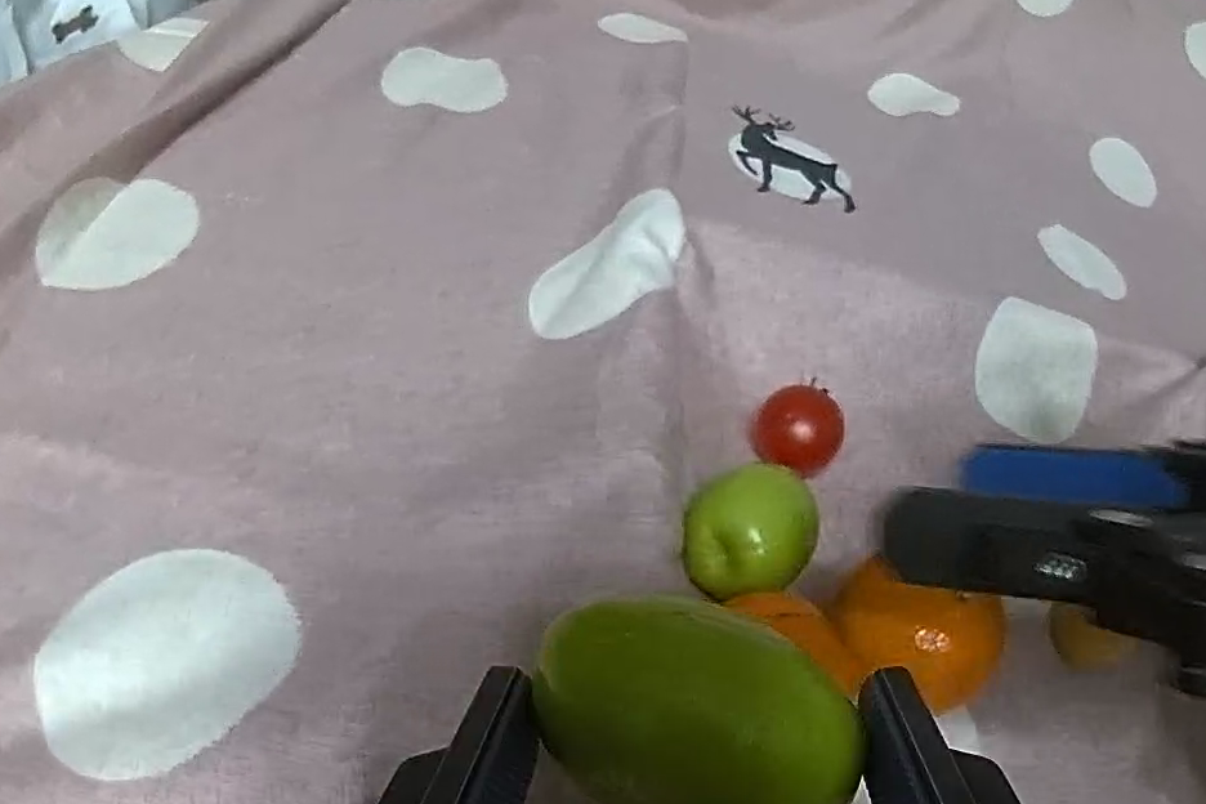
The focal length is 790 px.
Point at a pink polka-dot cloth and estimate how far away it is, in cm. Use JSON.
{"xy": [324, 335], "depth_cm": 23.0}
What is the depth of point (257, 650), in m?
0.158
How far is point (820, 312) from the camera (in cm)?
28.5
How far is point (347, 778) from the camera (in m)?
0.135
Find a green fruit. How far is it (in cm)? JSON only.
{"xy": [682, 713], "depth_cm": 9.8}
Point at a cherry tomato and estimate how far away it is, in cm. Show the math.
Location: (796, 428)
Edge pixels: (757, 410), (842, 442)
Apparent span = sqrt((842 - 757)**2 + (442 - 410)**2) = 91 px
Real span ~ 2.8 cm
Depth = focal length * real span / apparent span = 790 * 2.8 / 91 = 24.3 cm
